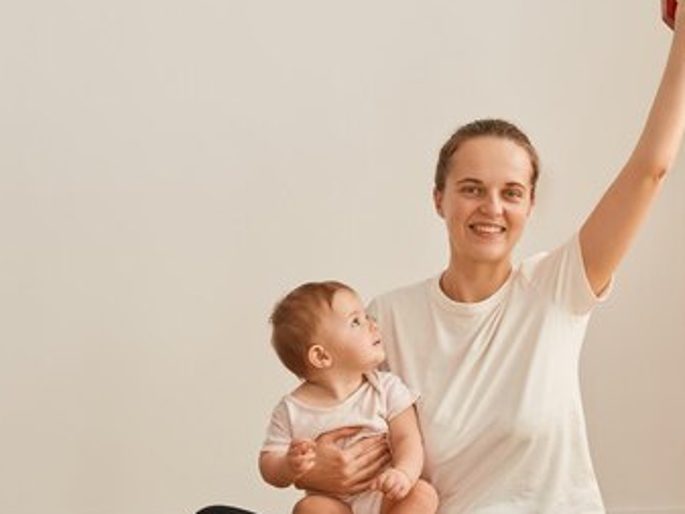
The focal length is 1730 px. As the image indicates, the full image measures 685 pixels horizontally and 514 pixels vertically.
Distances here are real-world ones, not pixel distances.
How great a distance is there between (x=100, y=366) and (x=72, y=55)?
61cm

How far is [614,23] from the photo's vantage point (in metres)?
3.61

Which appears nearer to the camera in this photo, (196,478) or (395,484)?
(395,484)

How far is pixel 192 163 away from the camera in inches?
137

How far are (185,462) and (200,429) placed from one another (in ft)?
0.23

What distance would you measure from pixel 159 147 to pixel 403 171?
1.62ft

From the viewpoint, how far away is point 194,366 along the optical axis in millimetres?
3474

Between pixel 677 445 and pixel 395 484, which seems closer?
pixel 395 484

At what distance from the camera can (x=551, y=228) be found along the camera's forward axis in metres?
3.58

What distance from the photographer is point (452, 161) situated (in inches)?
93.8

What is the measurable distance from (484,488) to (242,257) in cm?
127

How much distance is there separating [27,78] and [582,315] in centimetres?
149

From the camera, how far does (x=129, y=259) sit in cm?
347

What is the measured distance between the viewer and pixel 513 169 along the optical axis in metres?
2.33

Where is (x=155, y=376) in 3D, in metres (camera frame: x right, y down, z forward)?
(-0.37, 0.24, 3.47)

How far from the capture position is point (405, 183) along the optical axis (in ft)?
11.6

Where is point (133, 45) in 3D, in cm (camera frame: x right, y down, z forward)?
(-41, -42, 347)

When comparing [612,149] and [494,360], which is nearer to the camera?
[494,360]

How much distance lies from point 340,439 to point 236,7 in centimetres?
140

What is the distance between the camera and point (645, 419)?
362 centimetres

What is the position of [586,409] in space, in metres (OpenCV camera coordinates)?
(0.51, 0.32, 3.61)
